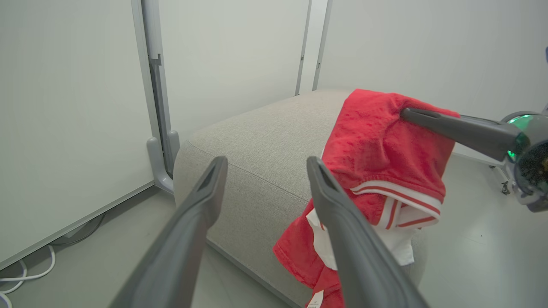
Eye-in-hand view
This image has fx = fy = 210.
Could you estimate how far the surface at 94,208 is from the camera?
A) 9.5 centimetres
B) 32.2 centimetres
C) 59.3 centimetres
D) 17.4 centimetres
C
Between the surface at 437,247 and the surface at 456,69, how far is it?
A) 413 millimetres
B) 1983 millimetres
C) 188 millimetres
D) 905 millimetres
D
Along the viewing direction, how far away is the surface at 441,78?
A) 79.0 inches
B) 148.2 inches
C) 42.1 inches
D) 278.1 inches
C
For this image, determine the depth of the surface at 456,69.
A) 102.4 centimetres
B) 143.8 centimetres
A
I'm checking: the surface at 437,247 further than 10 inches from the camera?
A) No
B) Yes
B
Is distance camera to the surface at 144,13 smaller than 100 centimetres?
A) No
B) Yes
B
